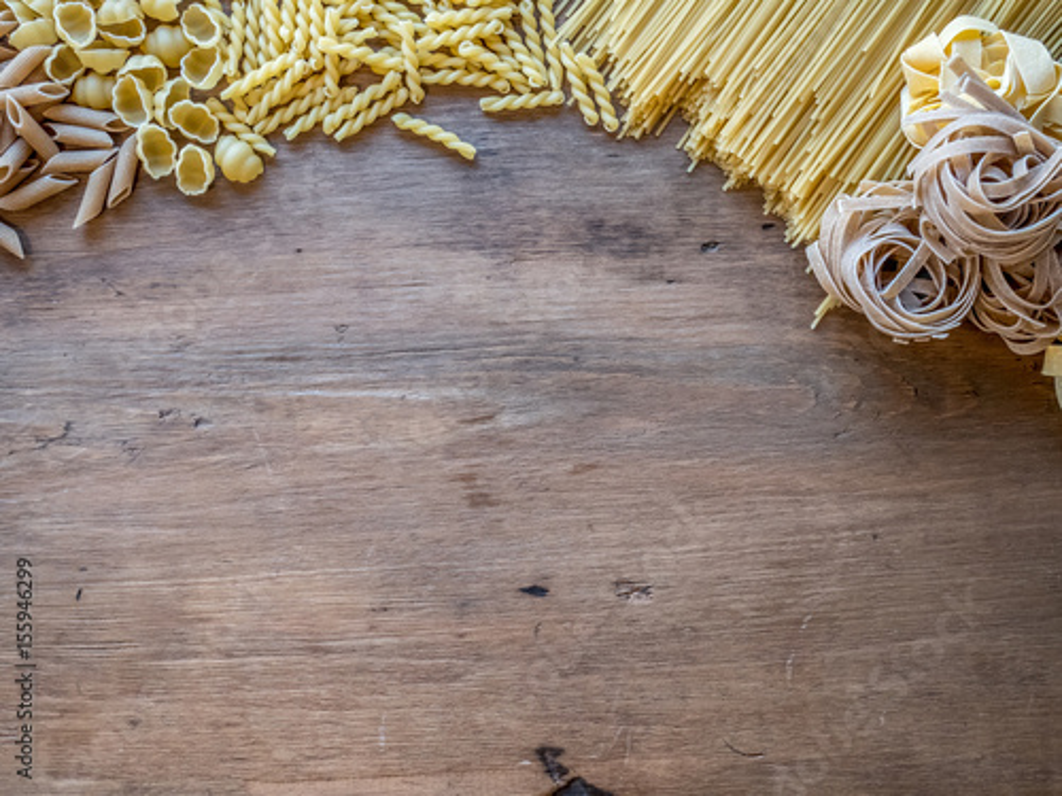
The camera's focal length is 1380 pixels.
est. length of the penne pasta at <86, 117> - 4 centimetres
the penne pasta at <86, 117> real width - 1 centimetre
the penne pasta at <86, 117> camera range - 74 centimetres
